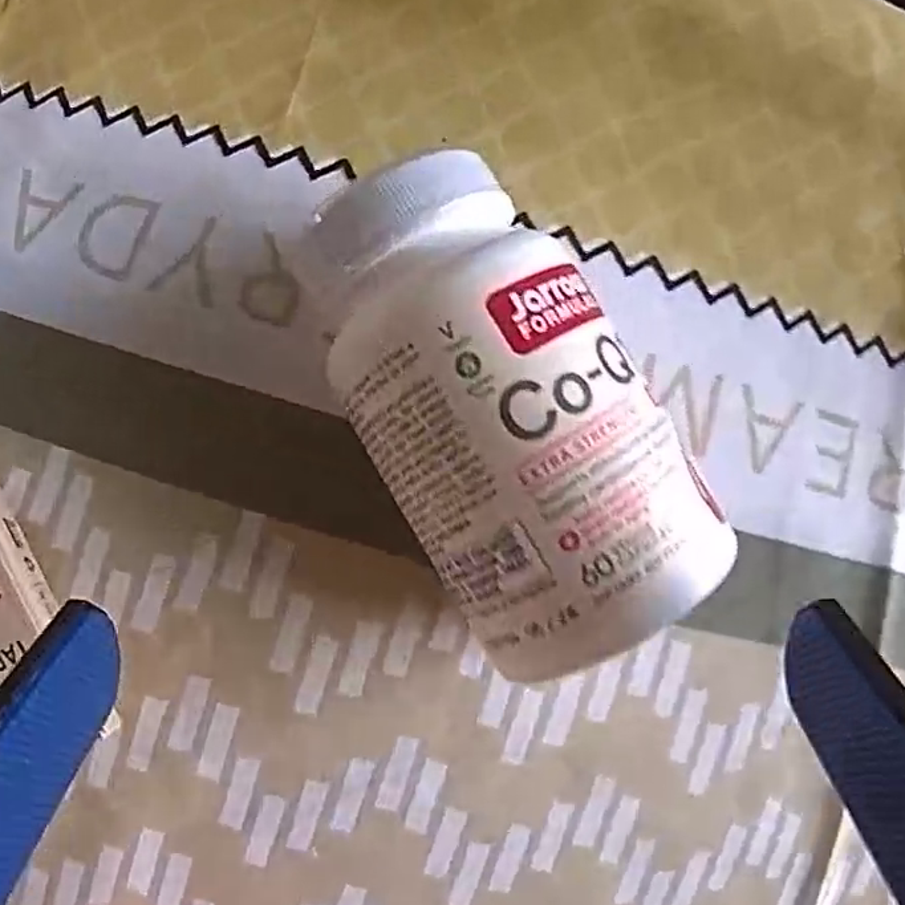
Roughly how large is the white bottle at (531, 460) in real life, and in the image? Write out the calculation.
Physical size ~ 8.2 cm
Edge pixels: (367, 178), (638, 642)
Size in pixels = sqrt((638 - 367)**2 + (642 - 178)**2) = 537 px
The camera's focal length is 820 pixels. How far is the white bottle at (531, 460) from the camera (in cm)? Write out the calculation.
Depth = focal length * physical size / size in pixels = 820 * 8.2 / 537 = 12.5 cm
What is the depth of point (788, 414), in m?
0.171
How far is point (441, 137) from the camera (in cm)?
17.1
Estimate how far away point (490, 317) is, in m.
0.119
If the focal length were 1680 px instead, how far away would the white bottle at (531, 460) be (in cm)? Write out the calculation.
Depth = focal length * physical size / size in pixels = 1680 * 8.2 / 537 = 25.7 cm
